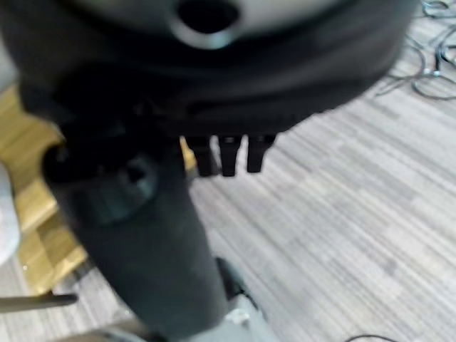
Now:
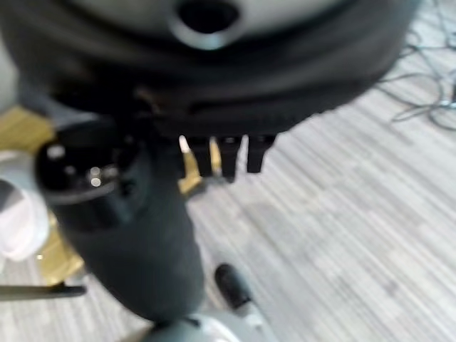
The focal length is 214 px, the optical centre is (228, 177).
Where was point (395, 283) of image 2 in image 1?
[393, 261]
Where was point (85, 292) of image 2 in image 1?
[76, 300]
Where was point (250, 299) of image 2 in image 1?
[243, 291]
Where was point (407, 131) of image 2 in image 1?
[391, 104]
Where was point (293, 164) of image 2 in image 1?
[279, 150]
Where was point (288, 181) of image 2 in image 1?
[275, 167]
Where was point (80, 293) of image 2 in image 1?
[72, 301]
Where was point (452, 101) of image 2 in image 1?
[434, 69]
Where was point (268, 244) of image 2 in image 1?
[258, 234]
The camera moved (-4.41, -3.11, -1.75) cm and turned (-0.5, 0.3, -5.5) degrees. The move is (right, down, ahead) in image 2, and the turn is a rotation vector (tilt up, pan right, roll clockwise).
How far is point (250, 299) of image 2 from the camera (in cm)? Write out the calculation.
In image 1: (243, 291)
Lens distortion: small
Without the rotation = (243, 291) rotated by (0.5, -0.3, 5.5) degrees = (231, 289)
Shift in x = 231 − 250 = -19 px
Pixels from centre = 231 − 228 = 3 px
Depth = (focal length × move right − pixels from centre × move ahead) / shift = (214 × (-4.41) − 3 × (-1.75)) / (-19) = (-943.74 − (-5.25)) / (-19) = -938.49 / (-19) = 49.4 cm
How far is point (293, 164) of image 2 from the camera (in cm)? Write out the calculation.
In image 1: (279, 150)
Lens distortion: small
Without the rotation = (279, 150) rotated by (0.5, -0.3, 5.5) degrees = (280, 153)
Shift in x = 280 − 293 = -13 px
Pixels from centre = 280 − 228 = 52 px
Depth = (focal length × move right − pixels from centre × move ahead) / shift = (214 × (-4.41) − 52 × (-1.75)) / (-13) = (-943.74 − (-91)) / (-13) = -852.74 / (-13) = 65.6 cm
